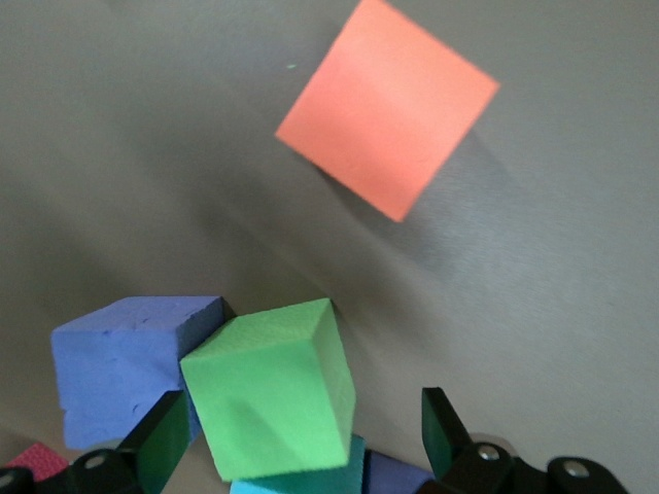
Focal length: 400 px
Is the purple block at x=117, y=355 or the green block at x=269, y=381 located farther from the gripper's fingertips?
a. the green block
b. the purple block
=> b. the purple block
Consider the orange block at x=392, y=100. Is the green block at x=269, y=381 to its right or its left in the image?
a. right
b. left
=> b. left
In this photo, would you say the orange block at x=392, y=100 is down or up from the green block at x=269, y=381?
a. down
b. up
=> b. up
